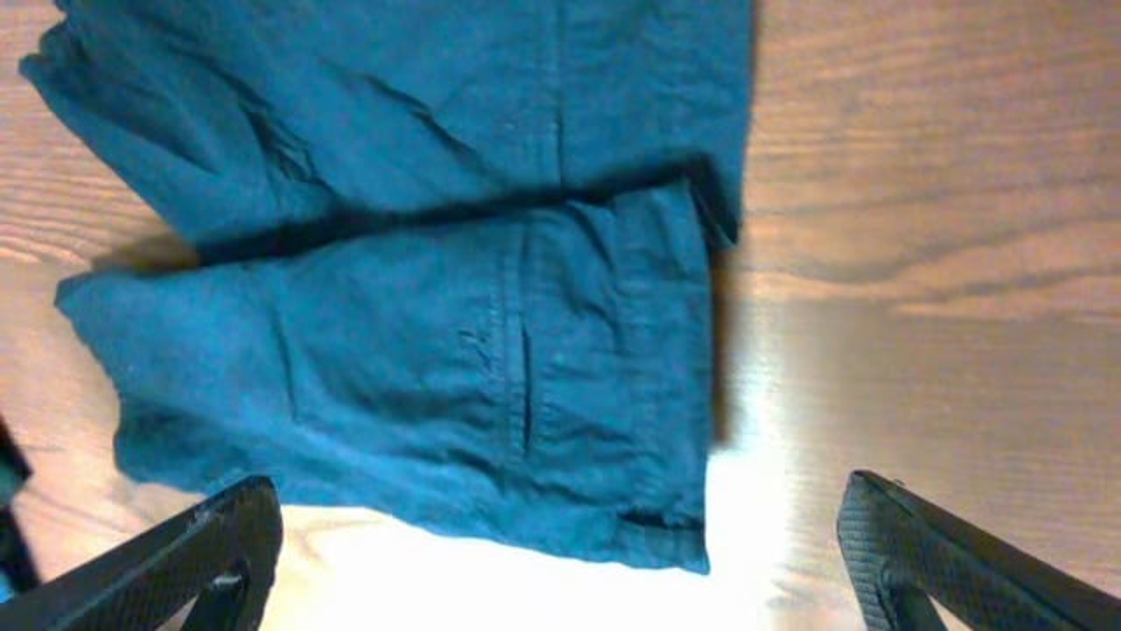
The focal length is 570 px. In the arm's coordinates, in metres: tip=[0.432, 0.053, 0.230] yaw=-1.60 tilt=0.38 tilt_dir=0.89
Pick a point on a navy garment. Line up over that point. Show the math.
Navy garment: pixel (438, 169)
Going straight down, the gripper lands at: (679, 305)
Offset right in the picture ≈ -0.149 m
Offset up in the picture ≈ 0.069 m
Picture right, in the arm's axes = (cos(yaw), sin(yaw)) = (cos(-1.60), sin(-1.60)) = (-0.029, -1.000)
Picture up, in the arm's axes = (-sin(yaw), cos(yaw)) = (1.000, -0.029)
Move = offset right * picture right + offset up * picture up = -0.149 * (-0.029, -1.000) + 0.069 * (1.000, -0.029) = (0.073, 0.147) m
Target = tip + move = (0.432, 0.053) + (0.073, 0.147) = (0.505, 0.200) m
Distance to move = sqrt(0.073^2 + 0.147^2) = 0.164 m
Lined up to begin with (within 0.02 m)? 0.164 >= 0.02, so no
